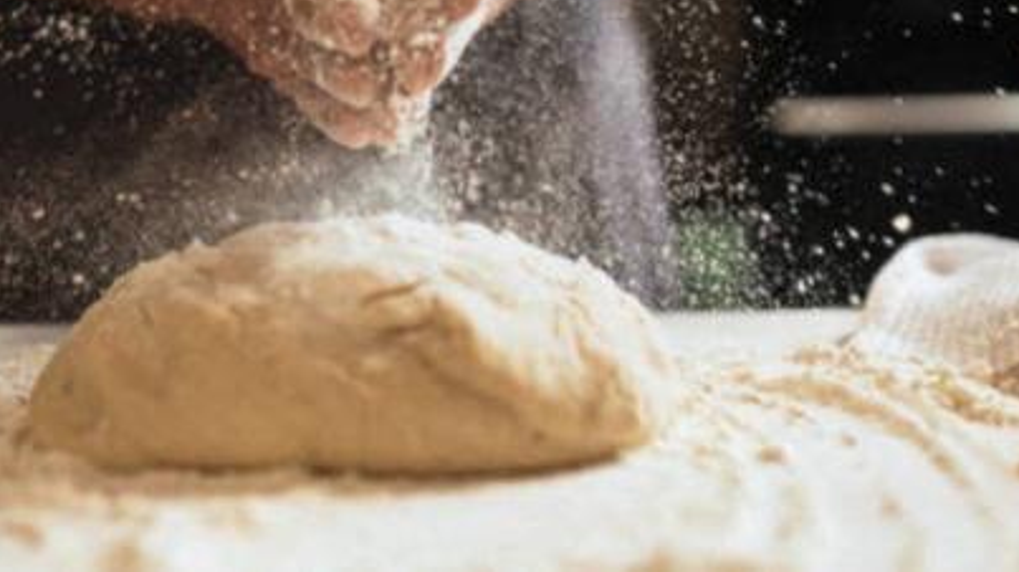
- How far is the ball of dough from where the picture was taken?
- 113.3cm
